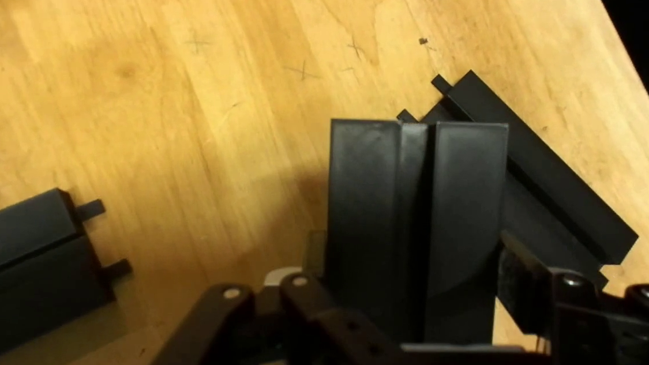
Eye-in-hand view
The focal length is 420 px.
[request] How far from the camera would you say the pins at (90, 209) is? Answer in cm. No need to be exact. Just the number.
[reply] 22
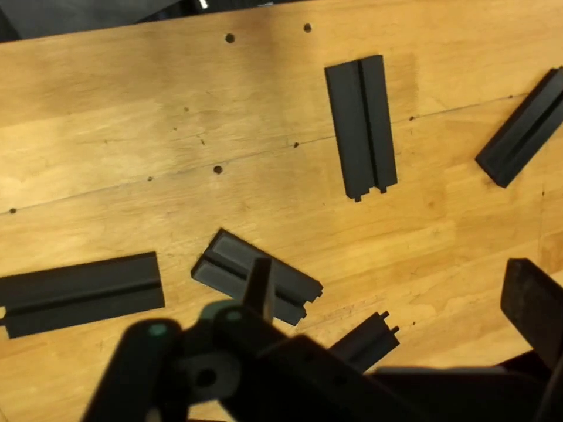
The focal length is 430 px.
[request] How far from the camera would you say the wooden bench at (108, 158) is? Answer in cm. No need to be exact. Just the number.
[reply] 43
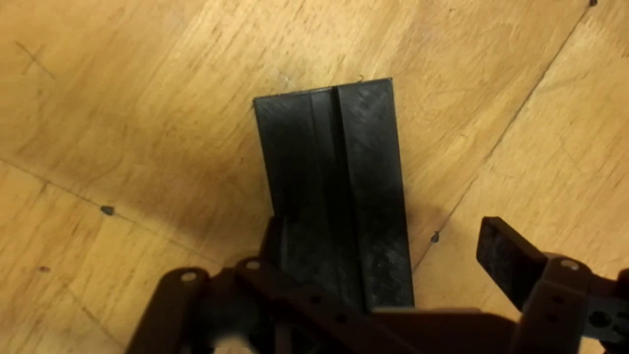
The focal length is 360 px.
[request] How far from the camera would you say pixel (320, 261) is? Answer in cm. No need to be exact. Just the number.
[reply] 18
